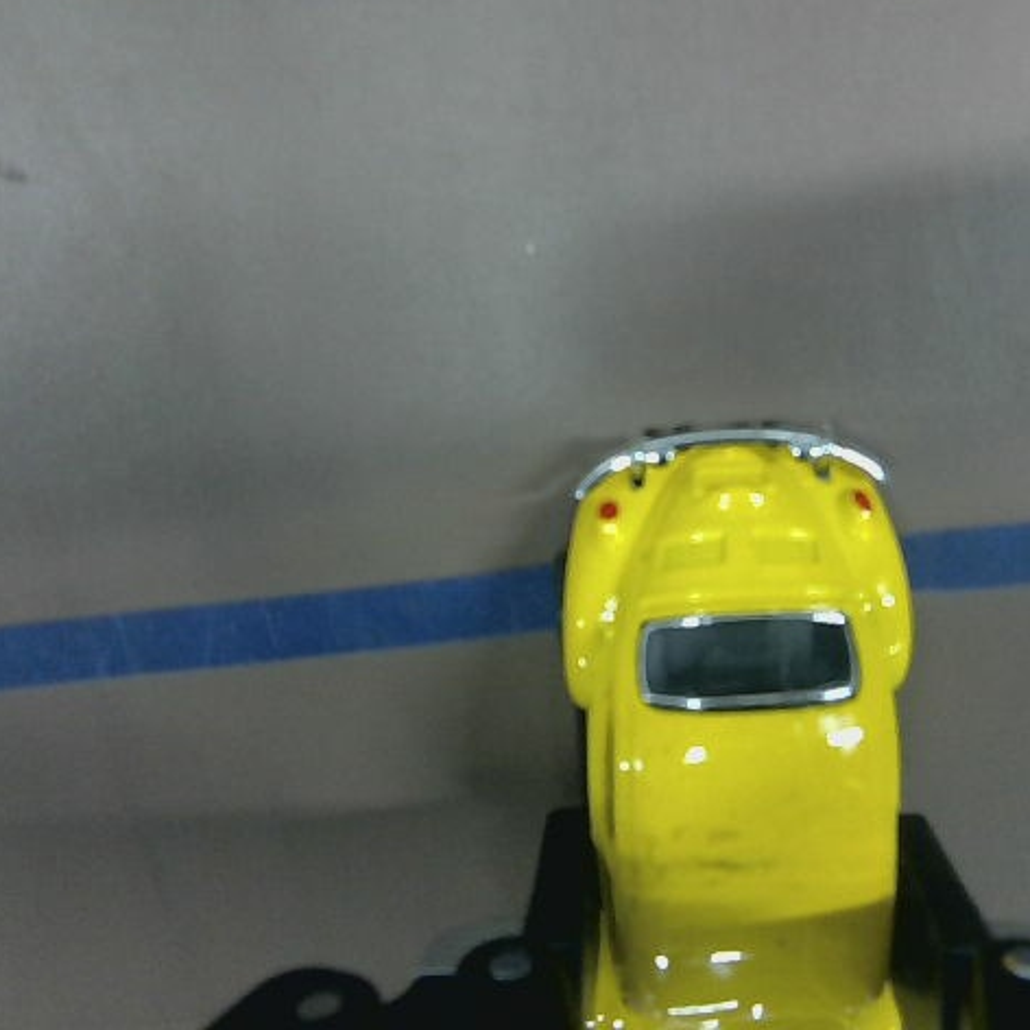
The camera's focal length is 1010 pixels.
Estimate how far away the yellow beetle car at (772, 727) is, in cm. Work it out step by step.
Physical size ≈ 4.0 cm
Opposite edges: (588, 727), (895, 727)
Apparent size = 895 - 588 = 307 px
Distance from the camera = focal length × physical size / apparent size = 1010 × 4.0 / 307 = 13.2 cm
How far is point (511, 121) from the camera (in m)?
0.135
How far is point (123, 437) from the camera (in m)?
0.146
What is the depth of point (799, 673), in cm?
13.0
